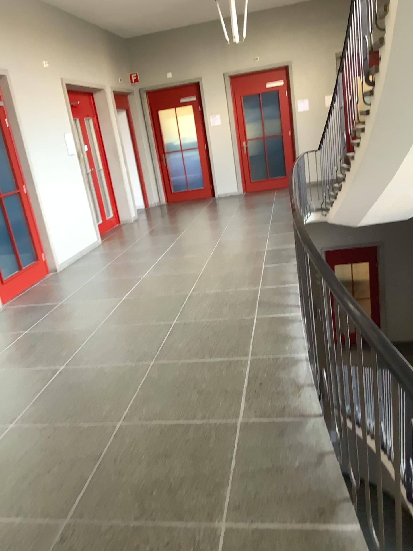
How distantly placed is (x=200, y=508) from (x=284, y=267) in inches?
125

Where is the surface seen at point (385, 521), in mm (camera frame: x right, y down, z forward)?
(533, 740, 1374)

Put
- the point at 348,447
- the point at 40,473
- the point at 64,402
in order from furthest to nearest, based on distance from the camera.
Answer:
the point at 64,402
the point at 40,473
the point at 348,447

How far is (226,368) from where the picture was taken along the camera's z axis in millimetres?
3020

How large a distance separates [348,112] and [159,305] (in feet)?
8.81

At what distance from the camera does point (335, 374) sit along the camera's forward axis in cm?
189

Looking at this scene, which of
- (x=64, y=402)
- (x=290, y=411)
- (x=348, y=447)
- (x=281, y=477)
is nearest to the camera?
(x=348, y=447)

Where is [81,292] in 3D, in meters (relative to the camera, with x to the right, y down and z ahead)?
(-1.36, 0.20, 4.98)

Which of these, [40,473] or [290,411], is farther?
[290,411]

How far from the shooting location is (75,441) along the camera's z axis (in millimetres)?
2488

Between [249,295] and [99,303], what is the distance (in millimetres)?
1515

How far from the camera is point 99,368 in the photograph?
326 cm

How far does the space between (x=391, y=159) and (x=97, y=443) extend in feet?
12.1

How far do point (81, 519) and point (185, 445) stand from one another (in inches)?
23.1

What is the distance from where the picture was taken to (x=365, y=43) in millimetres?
4035

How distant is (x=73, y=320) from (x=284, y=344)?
204 cm

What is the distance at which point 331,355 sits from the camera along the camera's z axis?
74.1 inches

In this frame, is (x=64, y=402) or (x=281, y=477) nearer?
(x=281, y=477)

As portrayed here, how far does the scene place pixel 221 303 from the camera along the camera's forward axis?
4113 millimetres

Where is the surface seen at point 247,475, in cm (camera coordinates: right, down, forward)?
(18, 91, 208)

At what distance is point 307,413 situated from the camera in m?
2.44

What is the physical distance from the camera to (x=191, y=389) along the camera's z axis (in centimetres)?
282
